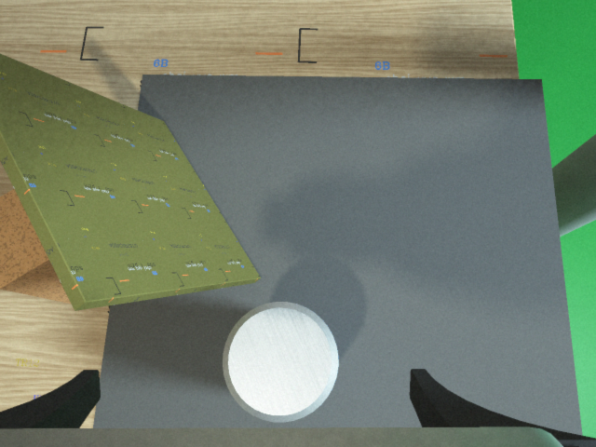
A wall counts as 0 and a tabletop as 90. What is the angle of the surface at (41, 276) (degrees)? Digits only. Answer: 0
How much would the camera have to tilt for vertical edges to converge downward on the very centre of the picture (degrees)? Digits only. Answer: 16
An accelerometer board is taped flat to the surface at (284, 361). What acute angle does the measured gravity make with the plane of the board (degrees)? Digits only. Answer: 90
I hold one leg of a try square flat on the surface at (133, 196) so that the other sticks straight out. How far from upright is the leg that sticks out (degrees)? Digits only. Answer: 68
